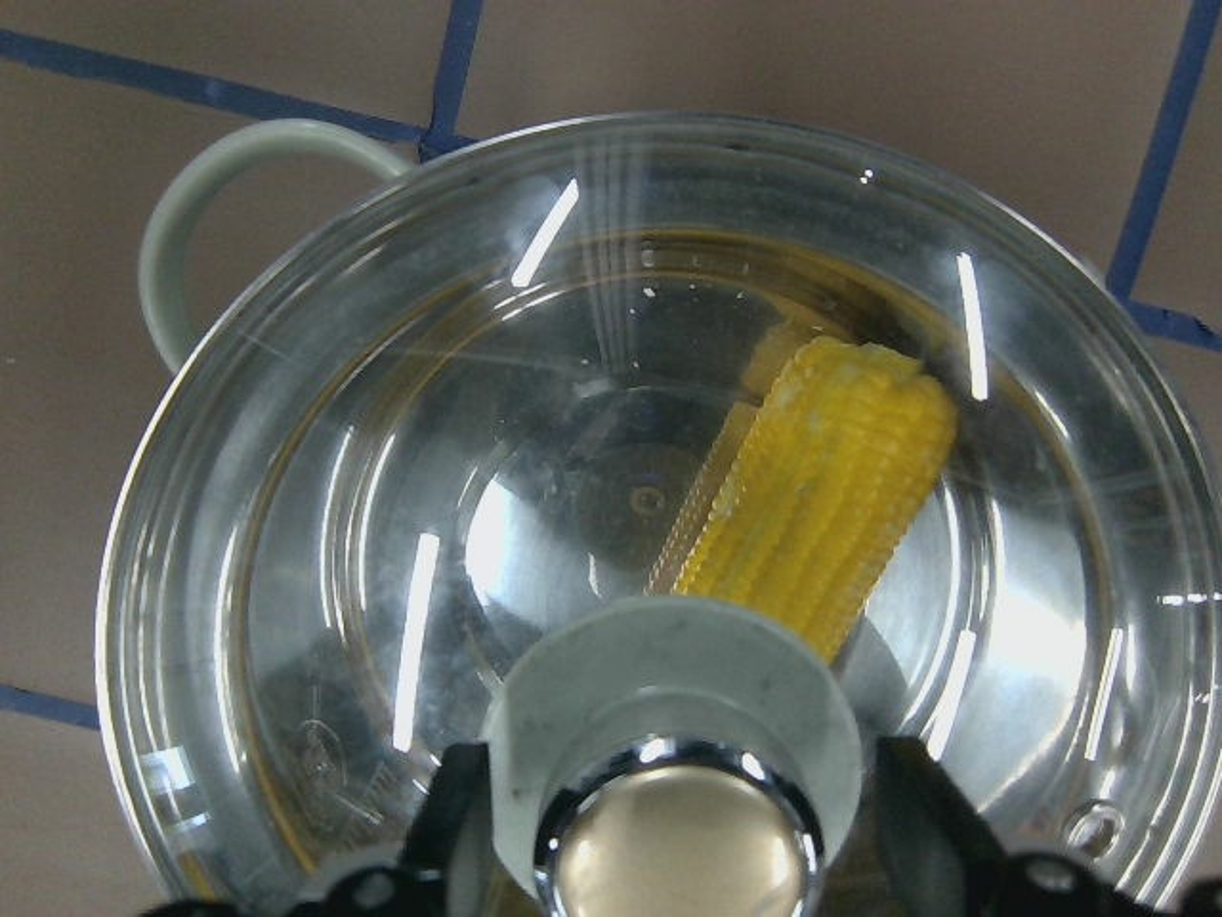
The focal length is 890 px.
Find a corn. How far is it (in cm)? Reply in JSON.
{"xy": [842, 453], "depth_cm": 22.5}
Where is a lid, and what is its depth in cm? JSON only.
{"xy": [430, 444], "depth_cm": 25.2}
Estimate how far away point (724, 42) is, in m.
0.296
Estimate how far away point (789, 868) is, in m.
0.137
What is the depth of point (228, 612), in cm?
21.2
